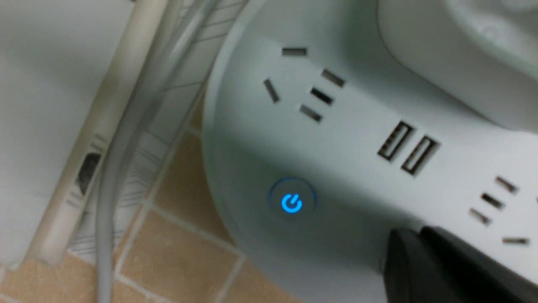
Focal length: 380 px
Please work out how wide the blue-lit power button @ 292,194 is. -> 16 mm.
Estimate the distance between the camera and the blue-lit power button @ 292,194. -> 125 mm.
